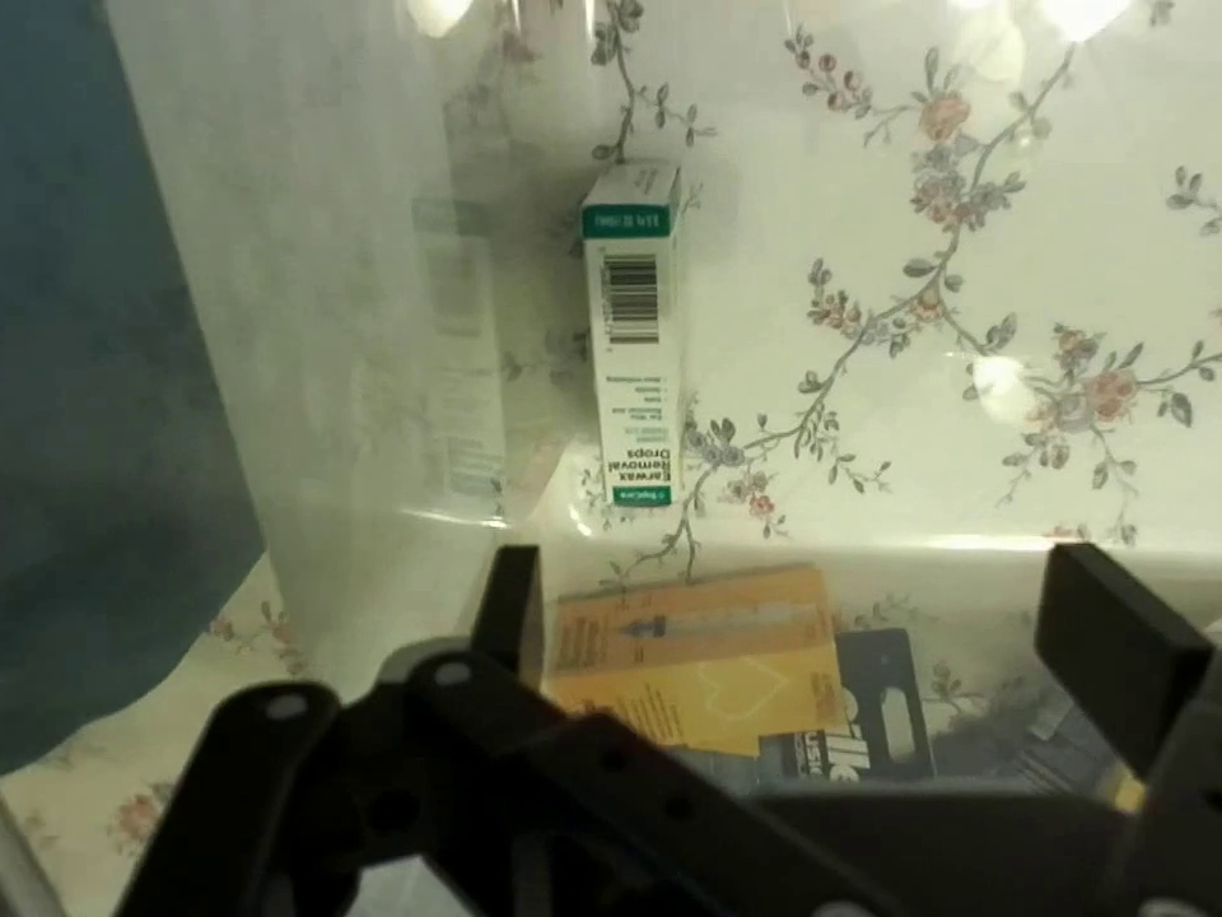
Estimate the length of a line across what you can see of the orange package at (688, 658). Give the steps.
Actual span ≈ 6.8 cm
Endpoints: (677, 583), (701, 748)
Apparent span = sqrt((701 - 677)^2 + (748 - 583)^2) = 167 px
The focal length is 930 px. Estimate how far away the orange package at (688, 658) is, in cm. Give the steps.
Distance = focal length * actual span / apparent span = 930 * 6.8 / 167 = 37.9 cm
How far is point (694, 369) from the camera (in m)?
0.343
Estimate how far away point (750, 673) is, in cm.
35.6
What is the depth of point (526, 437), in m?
0.356
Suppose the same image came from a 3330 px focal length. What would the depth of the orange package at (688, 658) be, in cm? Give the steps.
Distance = focal length * actual span / apparent span = 3330 * 6.8 / 167 = 135.6 cm
